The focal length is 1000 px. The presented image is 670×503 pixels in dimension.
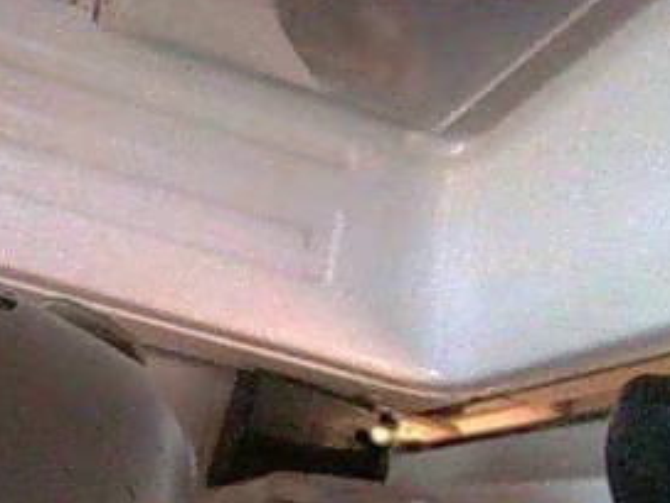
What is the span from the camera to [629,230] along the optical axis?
0.261 meters

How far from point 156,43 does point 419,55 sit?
0.266ft

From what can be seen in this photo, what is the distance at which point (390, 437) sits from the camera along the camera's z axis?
1.131 ft

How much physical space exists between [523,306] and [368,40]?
9.1 cm

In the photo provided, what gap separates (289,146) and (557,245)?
0.301 feet

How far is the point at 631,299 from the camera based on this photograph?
253mm

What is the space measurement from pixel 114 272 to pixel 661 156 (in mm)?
155

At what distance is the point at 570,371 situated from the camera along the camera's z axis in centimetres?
27.4

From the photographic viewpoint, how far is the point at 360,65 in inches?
12.38

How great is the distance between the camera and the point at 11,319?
0.505ft

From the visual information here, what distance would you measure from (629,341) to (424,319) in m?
0.092

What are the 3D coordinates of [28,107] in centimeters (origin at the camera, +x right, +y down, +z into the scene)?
(-9.4, -4.4, 30.2)

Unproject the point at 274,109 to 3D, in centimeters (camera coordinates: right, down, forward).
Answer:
(-2.0, -4.6, 32.9)

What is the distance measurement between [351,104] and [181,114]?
5.6 cm

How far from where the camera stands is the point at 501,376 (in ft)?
0.997

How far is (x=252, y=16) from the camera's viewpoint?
11.66 inches

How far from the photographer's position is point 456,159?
34.5 centimetres

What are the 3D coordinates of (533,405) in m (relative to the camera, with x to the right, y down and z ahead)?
(0.057, 0.045, 0.296)
